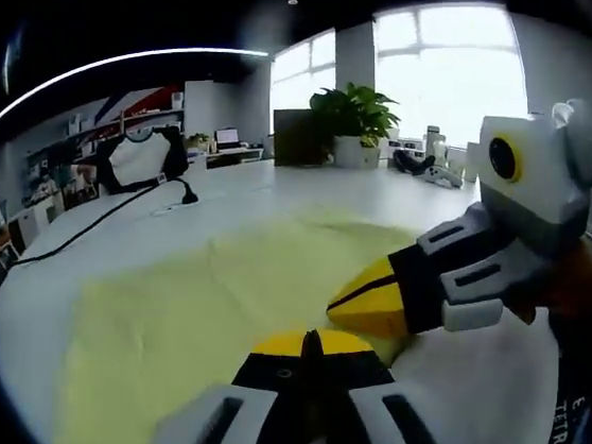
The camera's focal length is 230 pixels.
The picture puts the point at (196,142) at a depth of 266.9 cm.
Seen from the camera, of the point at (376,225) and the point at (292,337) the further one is the point at (376,225).
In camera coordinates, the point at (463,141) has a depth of 166.6 cm.
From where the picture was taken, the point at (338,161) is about 89.2 cm away.
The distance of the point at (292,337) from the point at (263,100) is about 480.1 cm.
